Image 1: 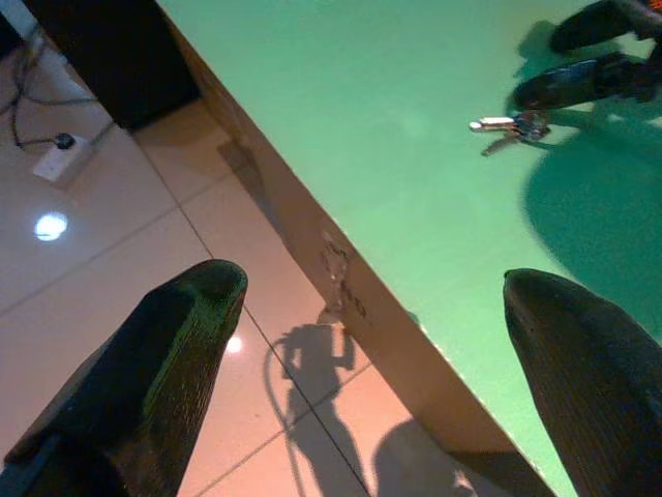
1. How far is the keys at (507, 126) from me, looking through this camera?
28.2 centimeters
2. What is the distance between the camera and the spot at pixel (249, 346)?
77.0 centimeters
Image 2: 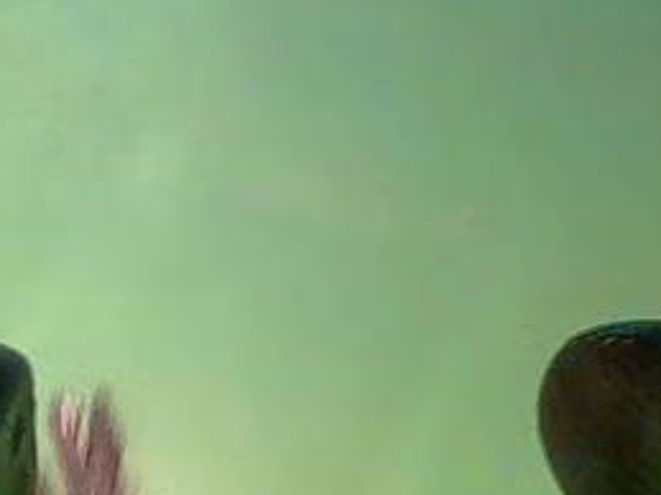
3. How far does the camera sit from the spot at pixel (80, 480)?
21.5 centimeters
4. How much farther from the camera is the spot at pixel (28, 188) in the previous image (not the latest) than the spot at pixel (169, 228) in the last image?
66.7 centimeters
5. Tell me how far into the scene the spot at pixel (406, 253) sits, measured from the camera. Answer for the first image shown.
25.1 centimeters
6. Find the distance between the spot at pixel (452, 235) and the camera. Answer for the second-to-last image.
25.4 centimeters
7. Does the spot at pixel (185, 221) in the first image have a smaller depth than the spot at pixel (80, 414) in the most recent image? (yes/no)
No
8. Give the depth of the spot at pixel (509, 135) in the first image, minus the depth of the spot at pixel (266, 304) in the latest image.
3.8 centimeters
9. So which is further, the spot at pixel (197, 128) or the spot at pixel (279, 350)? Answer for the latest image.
The spot at pixel (197, 128)
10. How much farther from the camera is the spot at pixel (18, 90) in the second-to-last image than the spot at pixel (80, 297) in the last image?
80.7 centimeters
